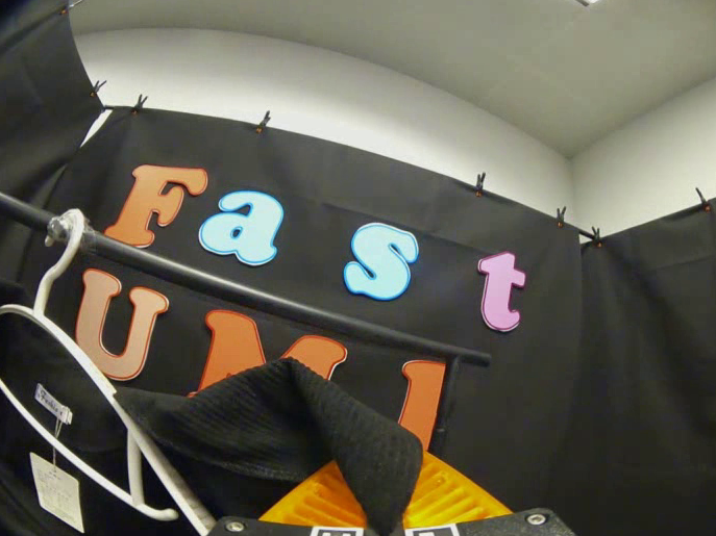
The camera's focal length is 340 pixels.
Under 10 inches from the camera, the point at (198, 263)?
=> No
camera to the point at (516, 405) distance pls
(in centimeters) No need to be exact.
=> Around 83 centimeters.
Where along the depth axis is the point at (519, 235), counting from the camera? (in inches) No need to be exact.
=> Looks like 42 inches.
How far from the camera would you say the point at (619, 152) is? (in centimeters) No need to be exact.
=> Looks like 182 centimeters.
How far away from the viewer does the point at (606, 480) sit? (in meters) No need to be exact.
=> Its depth is about 0.58 meters.
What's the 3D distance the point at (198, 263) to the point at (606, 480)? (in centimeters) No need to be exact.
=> approx 141 centimeters
